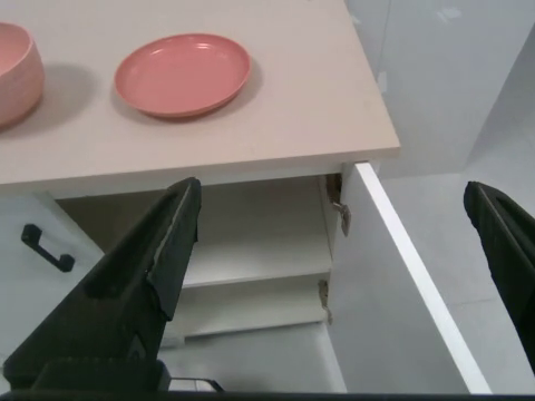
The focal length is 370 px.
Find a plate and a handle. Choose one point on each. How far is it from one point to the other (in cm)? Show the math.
Plate: pixel (184, 74), depth ≈ 48.4 cm
Handle: pixel (31, 235), depth ≈ 44.9 cm
Offset in the image plane ≈ 27.7 cm
Depth offset = 48.4 - 44.9 = 3.5 cm
Straight-line distance = sqrt(offset in the image plane^2 + depth offset^2) = sqrt(27.7^2 + 3.5^2) = 27.9 cm
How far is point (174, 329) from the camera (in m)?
0.913
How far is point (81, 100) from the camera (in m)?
0.447
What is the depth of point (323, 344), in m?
0.996
